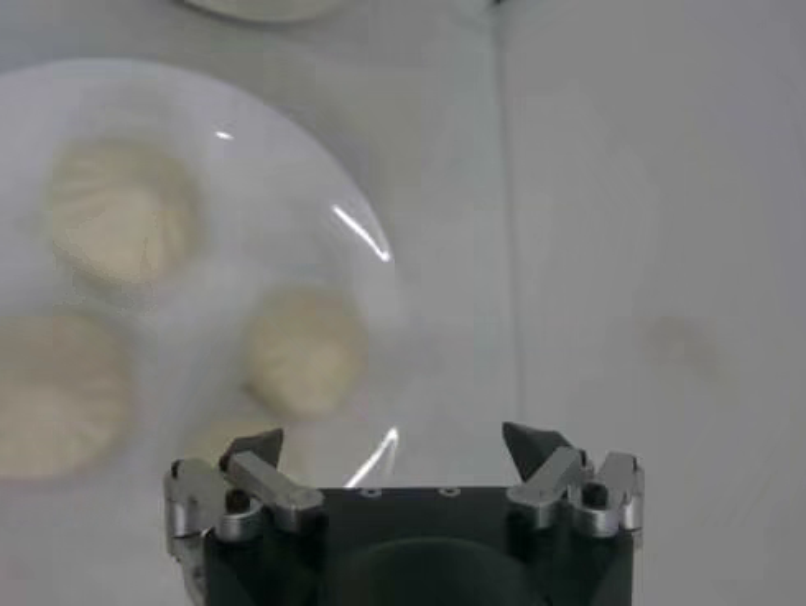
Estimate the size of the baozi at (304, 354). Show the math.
True size ≈ 8.7 cm
Opposite edges: (299, 418), (310, 287)
Size in the image = √((310 − 299)² + (418 − 287)²) = 131 px
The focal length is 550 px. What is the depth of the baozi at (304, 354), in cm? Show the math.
Depth = focal length × true size ÷ size in the image = 550 × 8.7 ÷ 131 = 36.5 cm
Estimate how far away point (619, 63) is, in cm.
42.4
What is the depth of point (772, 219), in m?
0.334
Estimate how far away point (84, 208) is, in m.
0.291
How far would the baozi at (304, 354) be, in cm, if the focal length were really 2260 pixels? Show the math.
Depth = focal length × true size ÷ size in the image = 2260 × 8.7 ÷ 131 = 150.1 cm
